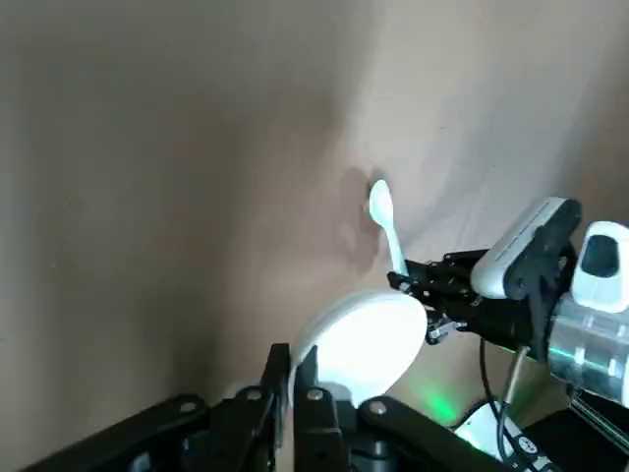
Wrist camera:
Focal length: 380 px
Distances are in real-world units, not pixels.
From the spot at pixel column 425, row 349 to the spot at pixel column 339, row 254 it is 304 mm.
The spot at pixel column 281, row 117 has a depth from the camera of 332 mm.
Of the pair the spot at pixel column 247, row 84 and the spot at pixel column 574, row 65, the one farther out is the spot at pixel column 574, row 65.
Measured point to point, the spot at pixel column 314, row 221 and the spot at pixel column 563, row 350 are 243 mm apart.
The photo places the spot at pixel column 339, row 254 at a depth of 443 mm.
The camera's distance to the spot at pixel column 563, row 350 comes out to 260 mm.
